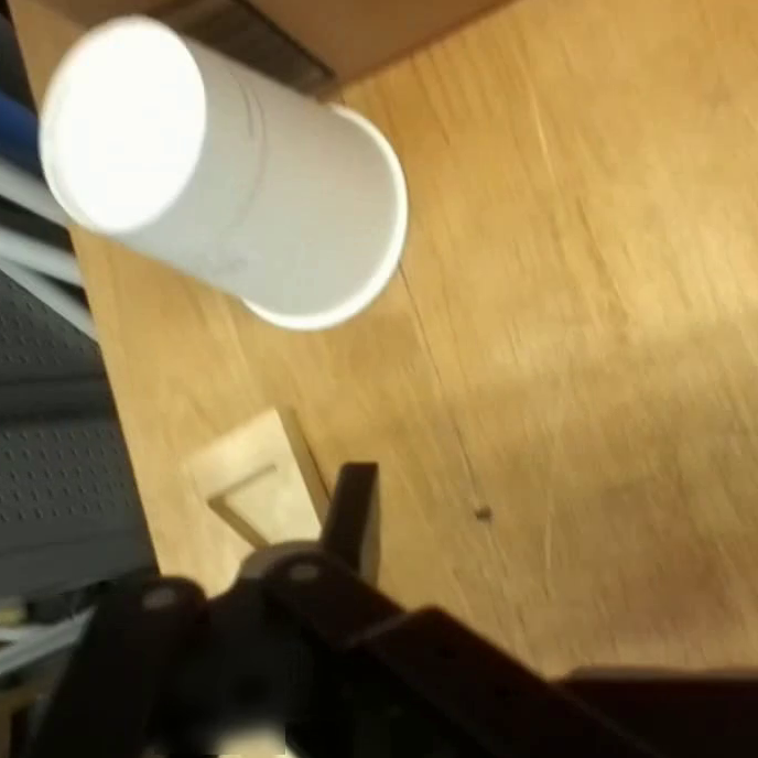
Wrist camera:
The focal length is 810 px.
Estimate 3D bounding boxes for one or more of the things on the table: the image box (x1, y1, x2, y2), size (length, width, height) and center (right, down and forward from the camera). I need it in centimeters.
1. white paper cup: [40, 17, 407, 329], [7.2, 6.8, 11.3], [-4.1, -6.4, 28.2] cm

